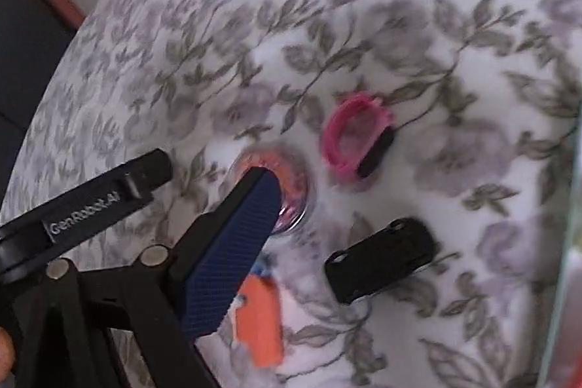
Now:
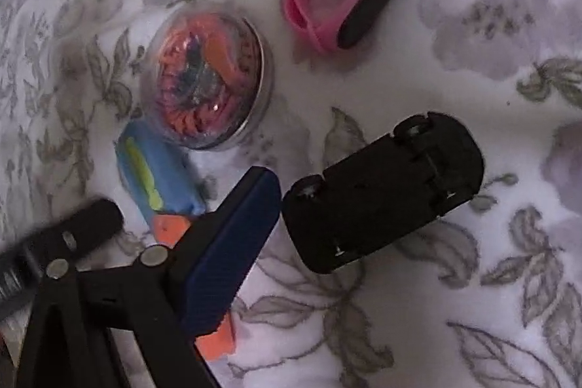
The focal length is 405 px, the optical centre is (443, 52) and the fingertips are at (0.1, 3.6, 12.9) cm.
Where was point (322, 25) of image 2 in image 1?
[347, 163]
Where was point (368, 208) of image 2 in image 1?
[372, 268]
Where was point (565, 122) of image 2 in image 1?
[491, 222]
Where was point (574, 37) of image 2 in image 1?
[499, 171]
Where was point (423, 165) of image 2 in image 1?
[403, 244]
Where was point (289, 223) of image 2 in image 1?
[325, 279]
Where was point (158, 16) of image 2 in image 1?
[229, 145]
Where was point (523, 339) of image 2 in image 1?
[465, 350]
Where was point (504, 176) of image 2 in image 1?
[454, 253]
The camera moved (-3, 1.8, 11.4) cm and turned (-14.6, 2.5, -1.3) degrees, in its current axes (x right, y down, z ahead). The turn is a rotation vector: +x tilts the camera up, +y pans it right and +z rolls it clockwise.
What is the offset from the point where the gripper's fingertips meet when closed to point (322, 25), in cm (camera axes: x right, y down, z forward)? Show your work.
Same point in image 1: (347, 163)
Lens distortion: too large to triangulate
Depth by eye: about 16.3 cm
Right of the camera: about -5.1 cm
Down from the camera: about -1.1 cm
From the fingertips = (right, down, depth) - fingertips = (-5.1, -1.1, 16.3) - (0.1, 3.6, 12.9) = (-5.2, -4.7, 3.4) cm
Between the fingers? no
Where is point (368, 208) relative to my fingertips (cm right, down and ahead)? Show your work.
Same point in image 1: (372, 268)
Lens distortion: too large to triangulate
Depth by eye: about 12.6 cm
Right of the camera: about -2.5 cm
Down from the camera: about 5.2 cm
From the fingertips = (right, down, depth) - fingertips = (-2.5, 5.2, 12.6) - (0.1, 3.6, 12.9) = (-2.6, 1.6, -0.3) cm
Between the fingers? maybe
